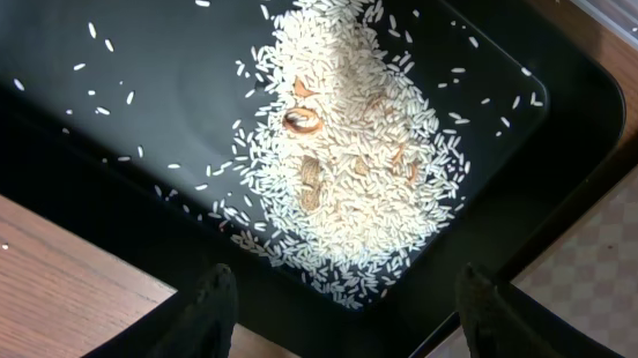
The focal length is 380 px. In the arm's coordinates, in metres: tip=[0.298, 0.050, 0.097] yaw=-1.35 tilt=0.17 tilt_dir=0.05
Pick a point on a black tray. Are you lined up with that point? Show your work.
Black tray: at (36, 168)
Going straight down, the gripper lands at: (337, 160)
Error right in the picture ~ -0.141 m
Error up in the picture ~ 0.001 m
Picture right, in the arm's axes = (cos(yaw), sin(yaw)) = (cos(-1.35), sin(-1.35)) = (0.219, -0.976)
Picture up, in the arm's axes = (-sin(yaw), cos(yaw)) = (0.976, 0.219)
Move = error right * picture right + error up * picture up = -0.141 * (0.219, -0.976) + 0.001 * (0.976, 0.219) = (-0.030, 0.138) m
New position = tip + move = (0.298, 0.050) + (-0.030, 0.138) = (0.268, 0.188) m
Length of the move = sqrt((-0.030)**2 + 0.138**2) = 0.141 m
Lined up (within 0.02 m)? 0.141 >= 0.02, so no
